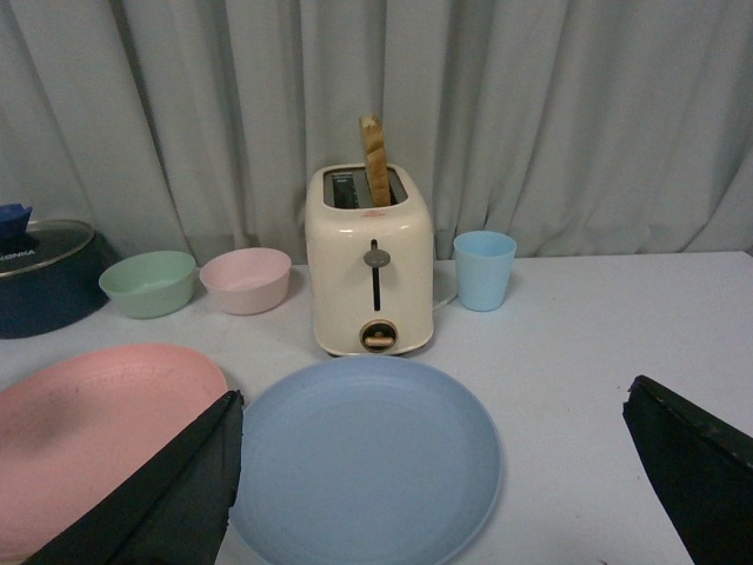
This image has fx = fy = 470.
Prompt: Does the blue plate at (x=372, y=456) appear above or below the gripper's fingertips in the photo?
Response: below

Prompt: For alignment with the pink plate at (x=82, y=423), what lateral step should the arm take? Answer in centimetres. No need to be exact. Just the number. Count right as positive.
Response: -28

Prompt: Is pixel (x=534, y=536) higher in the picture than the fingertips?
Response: no

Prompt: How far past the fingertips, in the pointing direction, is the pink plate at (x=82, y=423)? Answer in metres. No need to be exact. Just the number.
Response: 0.24

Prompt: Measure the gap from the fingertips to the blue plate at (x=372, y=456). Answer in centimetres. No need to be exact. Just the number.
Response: 32

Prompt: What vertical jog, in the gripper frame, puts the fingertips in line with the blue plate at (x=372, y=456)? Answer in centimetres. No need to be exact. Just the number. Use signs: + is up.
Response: -25

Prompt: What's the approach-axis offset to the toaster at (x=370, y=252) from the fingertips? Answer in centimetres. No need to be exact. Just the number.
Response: 31

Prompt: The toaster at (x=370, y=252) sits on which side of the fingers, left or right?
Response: left

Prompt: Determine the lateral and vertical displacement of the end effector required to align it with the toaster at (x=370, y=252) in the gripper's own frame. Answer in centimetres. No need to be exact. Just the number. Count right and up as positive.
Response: (-2, -12)

